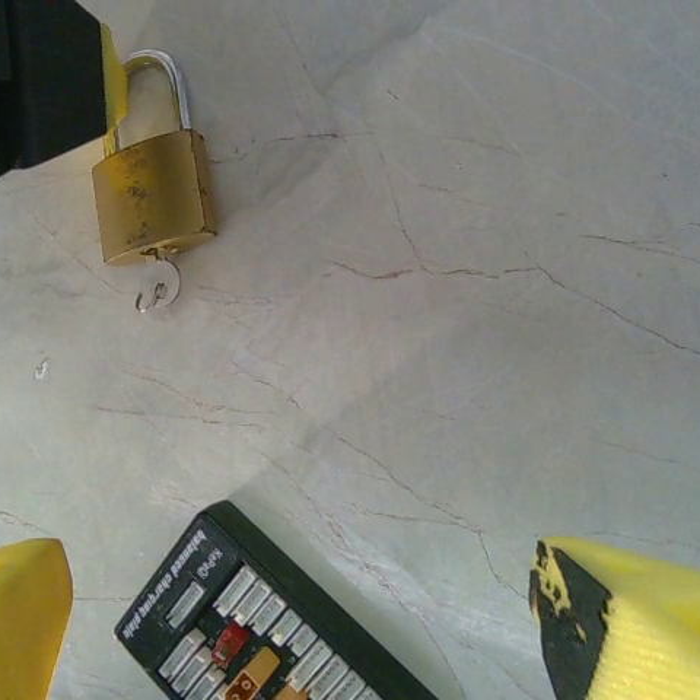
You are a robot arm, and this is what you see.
To keep a napkin apart from the brass padlock at (153, 194), which side of the photo, right or left, should it be placed on? Right
Relative to the gripper in the camera image, which side does the brass padlock at (153, 194) leave unoccupied, left or right? Right
To hold on to the small silver key at (159, 285) for as long as possible while panning, which way should the camera go, left or right? Left
